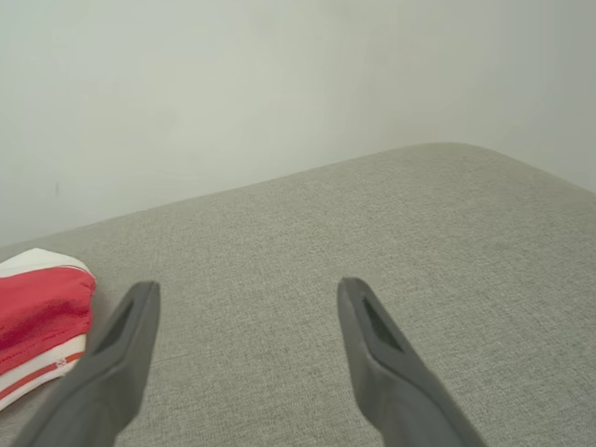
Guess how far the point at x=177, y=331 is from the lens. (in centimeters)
25.5 centimeters

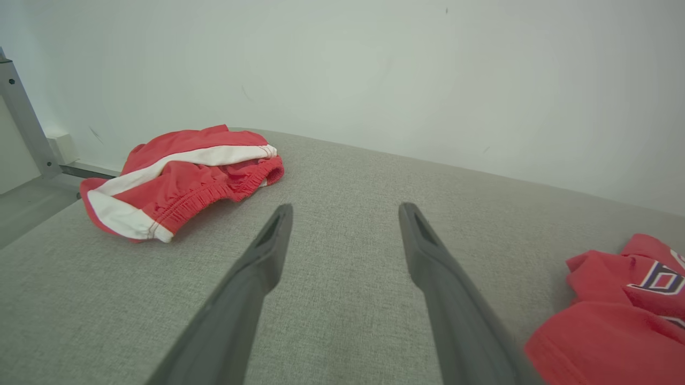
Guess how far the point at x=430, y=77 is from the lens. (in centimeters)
53.9 centimeters

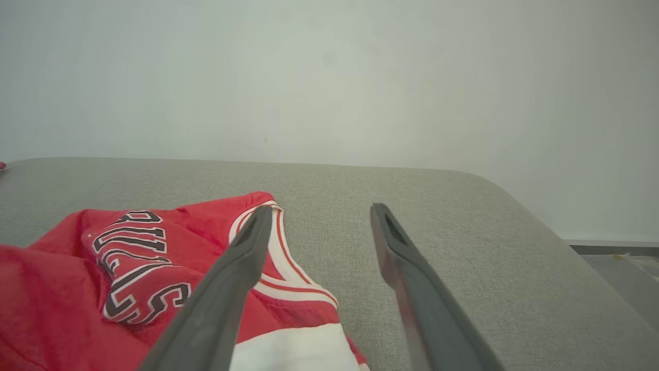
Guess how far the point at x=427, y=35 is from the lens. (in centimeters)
52.9 centimeters

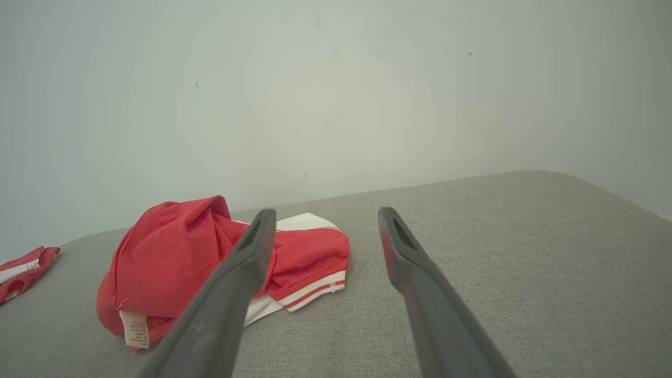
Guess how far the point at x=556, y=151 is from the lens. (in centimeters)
57.5 centimeters

